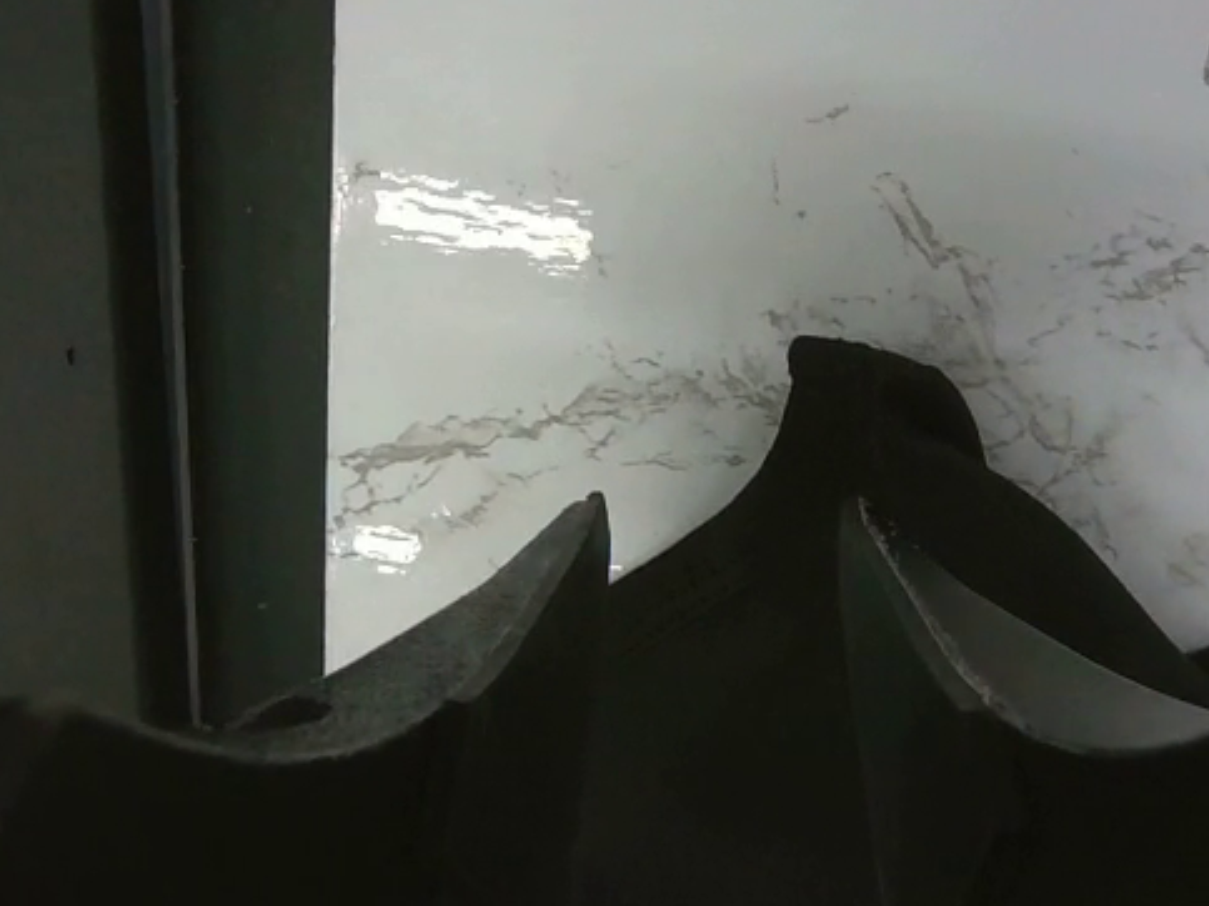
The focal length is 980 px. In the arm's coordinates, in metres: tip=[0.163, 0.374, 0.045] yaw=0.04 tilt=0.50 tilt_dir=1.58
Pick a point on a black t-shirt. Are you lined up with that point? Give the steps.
Black t-shirt: pixel (877, 421)
Going straight down, the gripper lands at: (719, 446)
Offset right in the picture ~ 0.025 m
Offset up in the picture ~ 0.012 m
Picture right, in the arm's axes = (cos(yaw), sin(yaw)) = (cos(0.04), sin(0.04)) = (0.999, 0.040)
Picture up, in the arm's axes = (-sin(yaw), cos(yaw)) = (-0.040, 0.999)
Move = offset right * picture right + offset up * picture up = 0.025 * (0.999, 0.040) + 0.012 * (-0.040, 0.999) = (0.024, 0.013) m
New position = tip + move = (0.163, 0.374) + (0.024, 0.013) = (0.187, 0.387) m
Length of the move = sqrt(0.024**2 + 0.013**2) = 0.027 m
Lined up (within 0.02 m)? 0.027 >= 0.02, so no
